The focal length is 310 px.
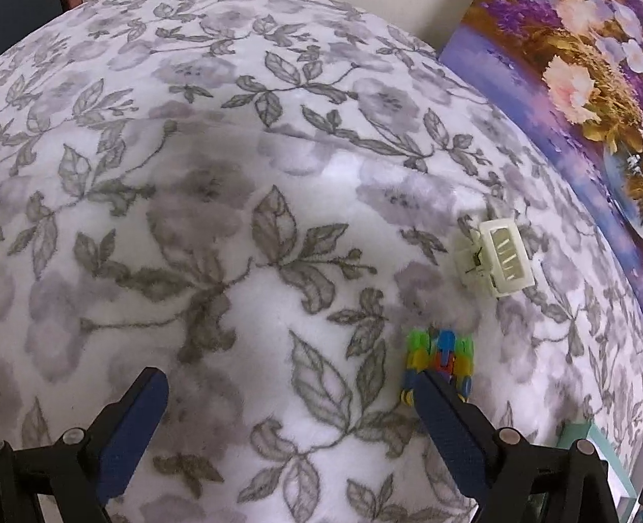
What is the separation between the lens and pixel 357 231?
0.19 m

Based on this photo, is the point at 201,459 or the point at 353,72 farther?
the point at 353,72

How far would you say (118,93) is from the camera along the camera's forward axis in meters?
0.19

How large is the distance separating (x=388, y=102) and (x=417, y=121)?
3.1cm

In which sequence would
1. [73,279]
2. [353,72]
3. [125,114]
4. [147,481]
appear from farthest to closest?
[353,72]
[125,114]
[73,279]
[147,481]

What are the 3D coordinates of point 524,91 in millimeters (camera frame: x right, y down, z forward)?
(252, -209, 278)

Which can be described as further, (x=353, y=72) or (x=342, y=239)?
(x=353, y=72)

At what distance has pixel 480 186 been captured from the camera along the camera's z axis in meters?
0.24

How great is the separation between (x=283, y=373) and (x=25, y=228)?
0.20m

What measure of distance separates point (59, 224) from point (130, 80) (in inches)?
5.81

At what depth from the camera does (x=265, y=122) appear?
209mm

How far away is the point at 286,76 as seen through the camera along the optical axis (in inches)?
9.31

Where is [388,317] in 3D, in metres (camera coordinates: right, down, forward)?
(0.040, 0.032, 0.177)

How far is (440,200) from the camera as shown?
213mm

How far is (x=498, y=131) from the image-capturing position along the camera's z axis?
11.37 inches

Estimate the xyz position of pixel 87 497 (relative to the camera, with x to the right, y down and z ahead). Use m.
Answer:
(-0.047, 0.048, 0.036)

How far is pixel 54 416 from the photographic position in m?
0.11

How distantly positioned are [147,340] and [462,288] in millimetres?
196

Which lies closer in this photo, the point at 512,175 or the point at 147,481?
the point at 147,481

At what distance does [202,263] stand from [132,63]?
0.23 m

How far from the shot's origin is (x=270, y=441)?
0.448ft

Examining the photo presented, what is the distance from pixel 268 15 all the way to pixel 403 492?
0.46m

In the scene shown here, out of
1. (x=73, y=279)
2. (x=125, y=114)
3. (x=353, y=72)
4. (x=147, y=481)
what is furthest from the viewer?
(x=353, y=72)
